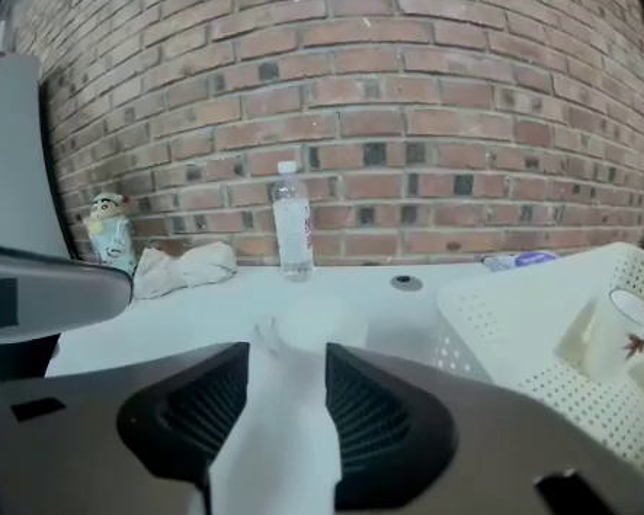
**Question:** How far back from the lens is the spot at (339, 309), in cm? Tell me briefly.
**Answer:** Depth: 20.4 centimeters.

**Question:** Tell me the distance from the camera to the spot at (484, 176). In cm, please. Tell me briefly.
**Answer:** 37.9 centimeters.

**Question:** What distance separates the spot at (194, 69) from the camera, in cm? Tell me briefly.
**Answer:** Close to 30.5 centimeters.

**Question:** How far is the spot at (249, 50) from where the picture was taken, in cm? Tell me briefly.
**Answer:** 29.4 centimeters from the camera.

**Question:** How far does the camera sit from the spot at (301, 216), in cm? Answer in a sentence.
**Answer:** That's 36.6 centimeters.

**Question:** Report the depth value at the spot at (369, 77). In cm, please. Tell me briefly.
**Answer:** 31.7 centimeters, roughly.

**Question:** How far is the spot at (345, 239) from me, looking through this camera, in cm? Tell me briefly.
**Answer:** Around 45.2 centimeters.

